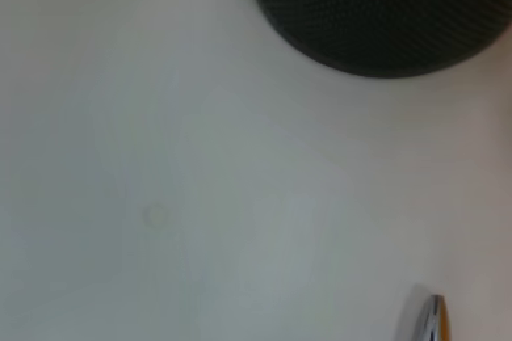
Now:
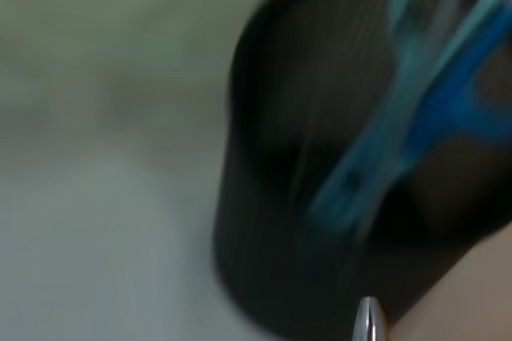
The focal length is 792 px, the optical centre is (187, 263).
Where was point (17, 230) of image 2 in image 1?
out of view
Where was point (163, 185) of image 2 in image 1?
out of view
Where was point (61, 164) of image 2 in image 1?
out of view
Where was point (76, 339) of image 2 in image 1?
[99, 66]
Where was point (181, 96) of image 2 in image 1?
out of view
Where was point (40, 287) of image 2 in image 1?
[40, 5]
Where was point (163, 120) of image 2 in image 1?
out of view
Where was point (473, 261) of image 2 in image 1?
out of view
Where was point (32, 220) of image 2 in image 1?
out of view
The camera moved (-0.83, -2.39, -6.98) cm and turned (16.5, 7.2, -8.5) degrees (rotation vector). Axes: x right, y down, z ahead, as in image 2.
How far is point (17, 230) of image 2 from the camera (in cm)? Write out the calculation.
In image 1: out of view, so can't triangulate
Depth ≈ 31.2 cm
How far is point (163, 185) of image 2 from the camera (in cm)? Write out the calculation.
In image 1: out of view, so can't triangulate
Depth ≈ 32.0 cm
